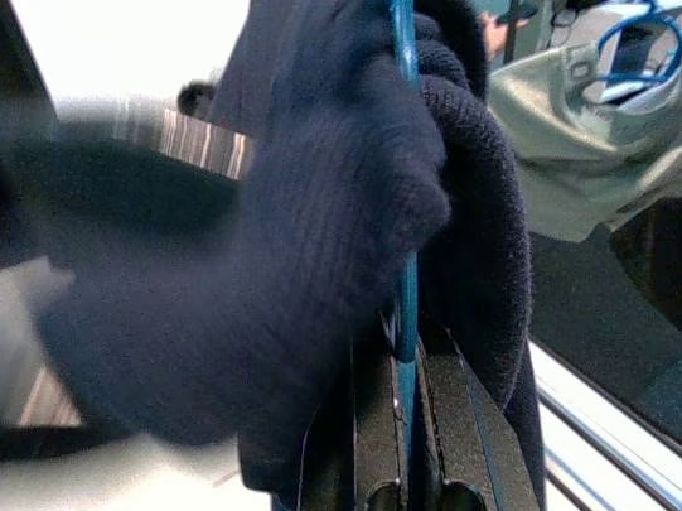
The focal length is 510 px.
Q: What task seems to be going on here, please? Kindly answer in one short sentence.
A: A garment on a hanger seems to be being handled with the gripper.
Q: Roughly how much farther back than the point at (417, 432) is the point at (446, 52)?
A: 2.2 centimetres
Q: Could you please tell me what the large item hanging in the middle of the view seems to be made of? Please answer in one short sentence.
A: It seems to be made of a soft, ribbed knit fabric.
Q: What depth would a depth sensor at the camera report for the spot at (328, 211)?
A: 6.9 centimetres
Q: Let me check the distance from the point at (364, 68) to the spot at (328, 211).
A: 2.4 centimetres
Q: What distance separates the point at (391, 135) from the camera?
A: 6.6 centimetres
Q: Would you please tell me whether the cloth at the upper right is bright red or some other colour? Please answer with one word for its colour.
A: Beige
